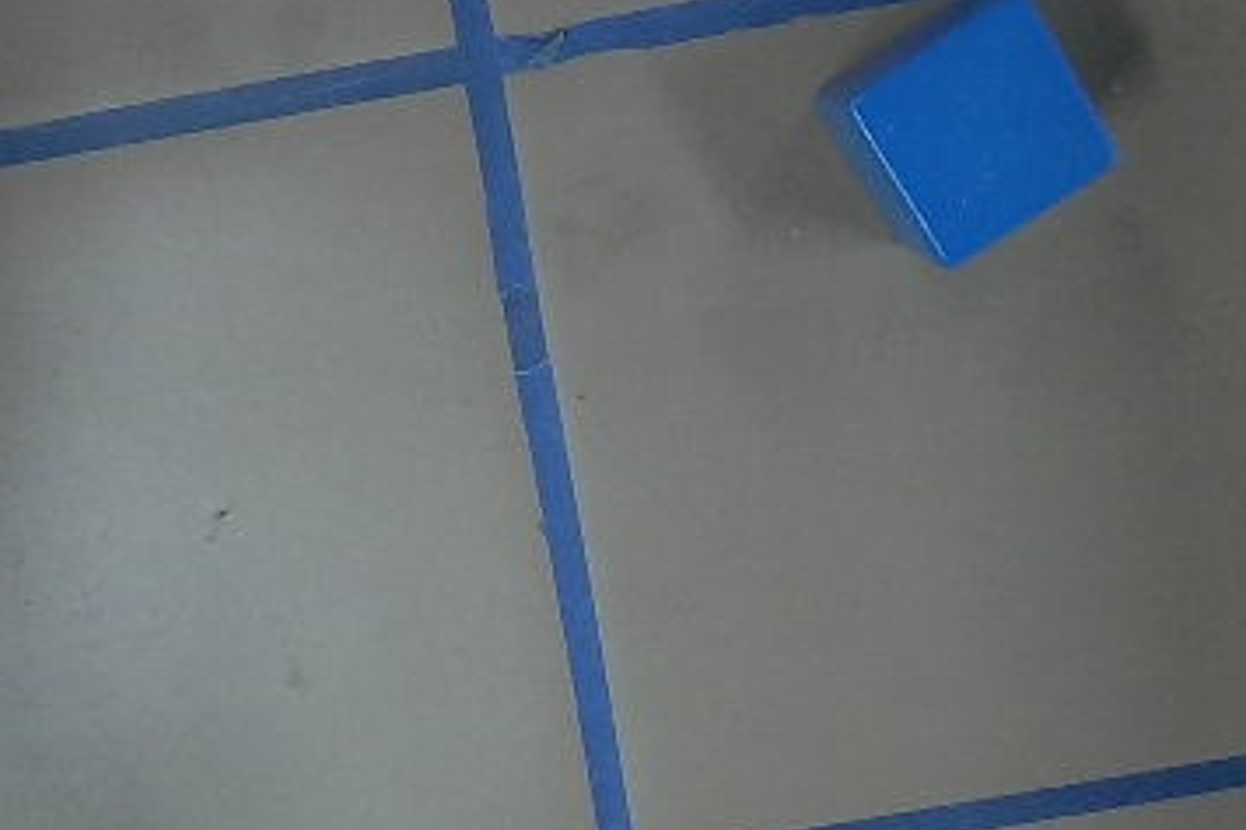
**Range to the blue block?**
388 mm

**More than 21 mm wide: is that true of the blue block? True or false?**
true

